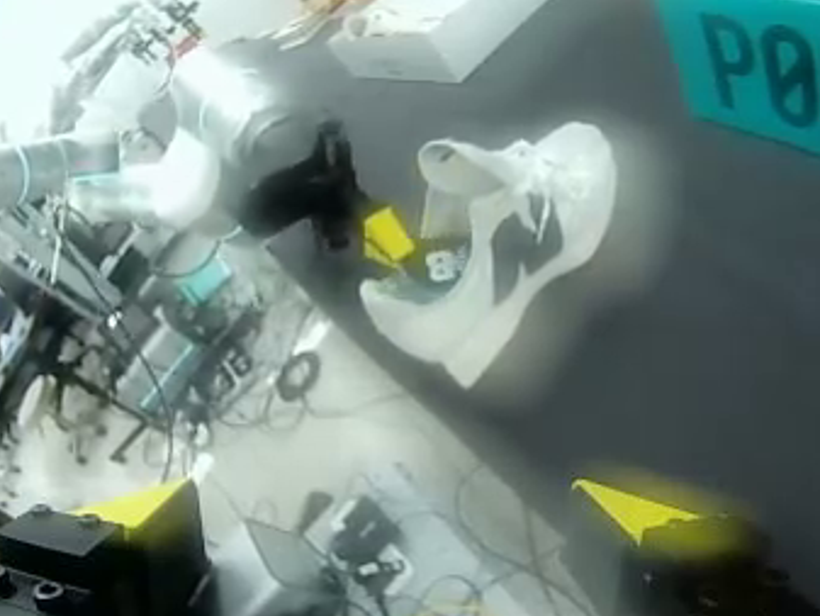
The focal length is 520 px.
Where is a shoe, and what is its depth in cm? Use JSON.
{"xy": [521, 210], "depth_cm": 39.5}
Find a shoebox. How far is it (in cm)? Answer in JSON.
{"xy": [451, 10], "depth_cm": 69.8}
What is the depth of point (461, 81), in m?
0.749
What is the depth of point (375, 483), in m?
1.228
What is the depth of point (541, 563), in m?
0.953
